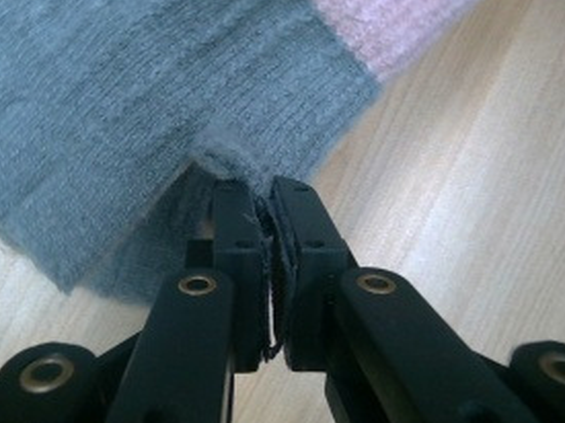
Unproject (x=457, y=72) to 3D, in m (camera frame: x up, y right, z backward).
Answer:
(0.054, 0.068, -0.185)

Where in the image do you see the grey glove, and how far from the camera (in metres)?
(134, 109), 0.145 metres

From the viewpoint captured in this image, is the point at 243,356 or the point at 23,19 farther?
the point at 23,19

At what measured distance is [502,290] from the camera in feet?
0.561

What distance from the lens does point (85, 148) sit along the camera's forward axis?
0.145 metres

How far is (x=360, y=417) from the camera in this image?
7.2 cm

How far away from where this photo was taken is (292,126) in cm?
15.2

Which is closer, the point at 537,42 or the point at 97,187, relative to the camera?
the point at 97,187

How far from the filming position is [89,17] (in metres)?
0.146

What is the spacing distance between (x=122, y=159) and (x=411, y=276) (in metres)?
0.111

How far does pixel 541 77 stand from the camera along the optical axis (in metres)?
0.189

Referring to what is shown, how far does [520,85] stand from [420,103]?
41 millimetres

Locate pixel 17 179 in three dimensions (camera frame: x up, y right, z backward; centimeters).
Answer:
(1.1, -8.9, -14.1)

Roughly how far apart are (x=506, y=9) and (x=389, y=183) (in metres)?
0.089

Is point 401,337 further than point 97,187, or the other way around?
point 97,187

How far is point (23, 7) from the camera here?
5.81 inches

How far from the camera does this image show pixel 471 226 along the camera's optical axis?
0.571ft

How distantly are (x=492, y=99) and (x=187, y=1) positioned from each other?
0.398 feet
